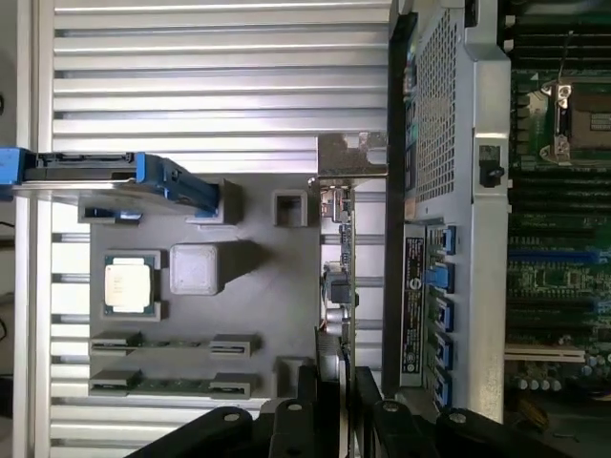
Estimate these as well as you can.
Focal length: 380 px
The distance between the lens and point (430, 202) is 248 millimetres.
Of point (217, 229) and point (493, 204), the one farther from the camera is point (217, 229).
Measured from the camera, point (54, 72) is 369 millimetres away.
